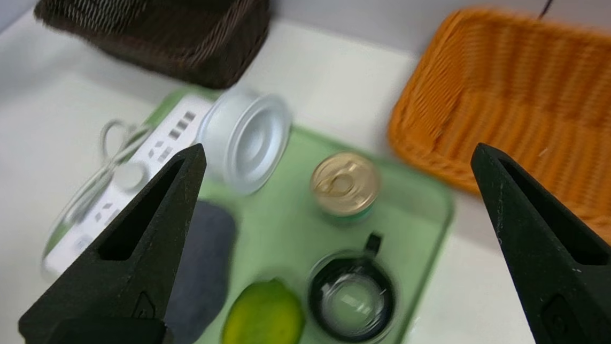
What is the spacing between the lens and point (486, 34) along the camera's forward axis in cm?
35.9

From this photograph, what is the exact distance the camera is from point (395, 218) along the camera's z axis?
13.98 inches

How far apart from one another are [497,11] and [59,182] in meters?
0.533

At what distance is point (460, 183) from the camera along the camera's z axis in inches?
10.93

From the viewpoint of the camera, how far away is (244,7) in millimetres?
394

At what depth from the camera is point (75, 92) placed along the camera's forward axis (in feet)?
1.669

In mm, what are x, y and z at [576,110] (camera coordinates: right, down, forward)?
(285, -65, 361)

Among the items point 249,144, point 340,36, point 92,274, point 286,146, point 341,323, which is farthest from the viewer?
point 340,36

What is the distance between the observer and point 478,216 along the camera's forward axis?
1.137 feet

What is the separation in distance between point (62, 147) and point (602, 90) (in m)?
0.627

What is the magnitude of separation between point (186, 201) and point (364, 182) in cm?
23.4

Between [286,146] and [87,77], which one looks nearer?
[286,146]

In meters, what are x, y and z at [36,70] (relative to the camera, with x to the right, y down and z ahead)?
(-0.426, -0.161, 0.548)

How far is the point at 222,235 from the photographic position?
318 mm

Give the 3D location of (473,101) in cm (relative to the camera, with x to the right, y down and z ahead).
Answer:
(19.1, -8.0, 39.4)

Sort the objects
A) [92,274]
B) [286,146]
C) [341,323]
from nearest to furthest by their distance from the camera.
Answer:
1. [92,274]
2. [341,323]
3. [286,146]

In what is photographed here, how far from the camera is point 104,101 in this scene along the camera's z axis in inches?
19.38

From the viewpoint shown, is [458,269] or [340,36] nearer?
[458,269]

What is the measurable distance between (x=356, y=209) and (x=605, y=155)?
0.260 meters

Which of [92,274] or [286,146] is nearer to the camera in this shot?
[92,274]

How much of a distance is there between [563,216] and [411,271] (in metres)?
0.252

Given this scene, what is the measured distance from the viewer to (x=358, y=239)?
34.7 centimetres

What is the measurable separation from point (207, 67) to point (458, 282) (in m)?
0.355
